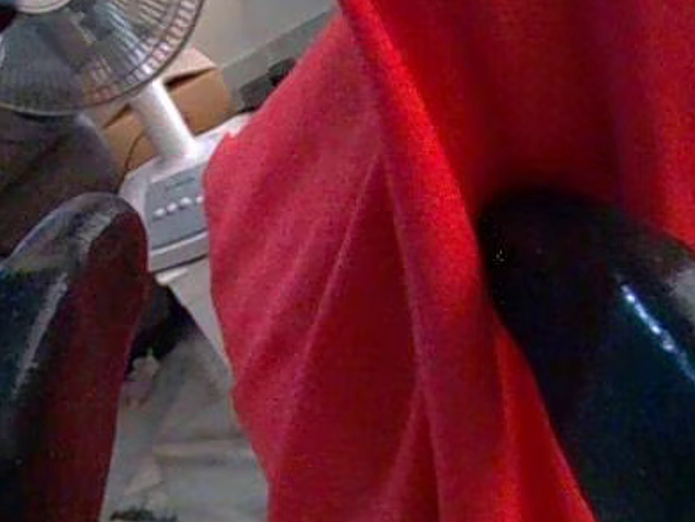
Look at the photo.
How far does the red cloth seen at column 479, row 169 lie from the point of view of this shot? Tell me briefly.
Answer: Approximately 92 mm.
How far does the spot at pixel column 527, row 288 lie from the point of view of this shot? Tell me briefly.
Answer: Approximately 84 mm.
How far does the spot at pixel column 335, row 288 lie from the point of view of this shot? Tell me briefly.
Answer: Approximately 114 mm.
